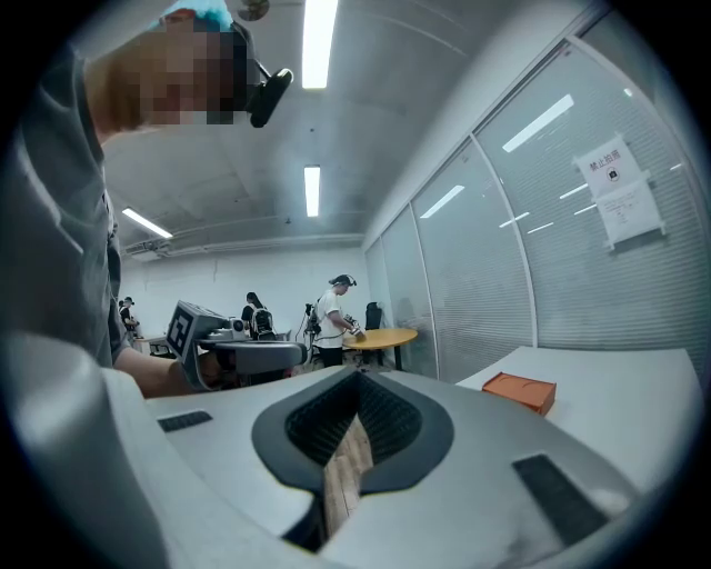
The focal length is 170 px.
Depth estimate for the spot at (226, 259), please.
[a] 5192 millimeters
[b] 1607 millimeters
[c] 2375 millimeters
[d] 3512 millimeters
d
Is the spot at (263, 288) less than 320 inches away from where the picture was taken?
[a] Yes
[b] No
a
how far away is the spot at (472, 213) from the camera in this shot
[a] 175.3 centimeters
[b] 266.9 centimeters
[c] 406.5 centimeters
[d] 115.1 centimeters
d
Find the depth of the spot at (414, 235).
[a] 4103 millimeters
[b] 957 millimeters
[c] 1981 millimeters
c
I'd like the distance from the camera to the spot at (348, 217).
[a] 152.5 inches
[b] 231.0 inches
a
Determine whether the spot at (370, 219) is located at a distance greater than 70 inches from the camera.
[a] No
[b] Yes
b
